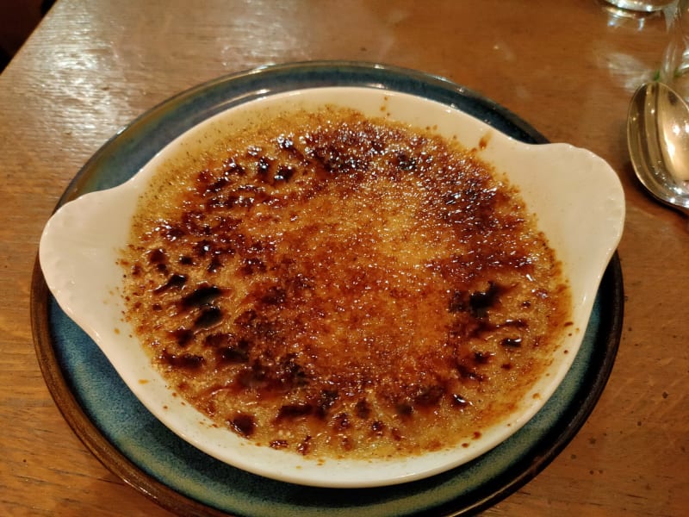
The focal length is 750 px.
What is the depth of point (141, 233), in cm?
23.9
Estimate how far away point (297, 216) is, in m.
0.25
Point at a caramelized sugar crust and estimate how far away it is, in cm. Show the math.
Pixel: (344, 286)
Edges: (124, 252), (565, 324)
Apparent size = sqrt((565 - 124)^2 + (324 - 252)^2) = 447 px
Physical size: about 13.8 cm
Depth = focal length * physical size / apparent size = 750 * 13.8 / 447 = 23.2 cm
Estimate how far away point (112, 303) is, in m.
0.22
